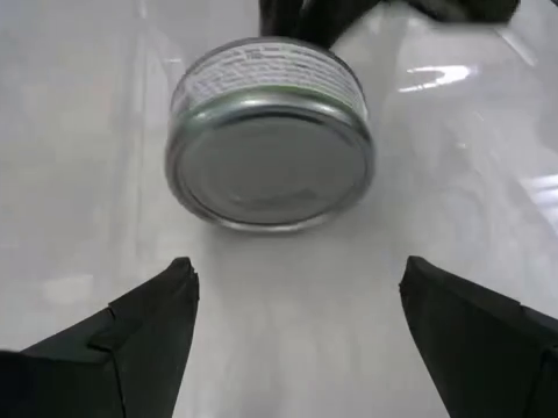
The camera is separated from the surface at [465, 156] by 23.3 cm.
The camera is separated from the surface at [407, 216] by 20.5 cm.
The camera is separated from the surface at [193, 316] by 9.7 cm.
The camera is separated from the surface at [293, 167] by 14.7 cm.
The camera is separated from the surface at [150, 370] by 7.1 cm.
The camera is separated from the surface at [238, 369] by 15.6 cm.
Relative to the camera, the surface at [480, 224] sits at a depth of 20.4 cm.
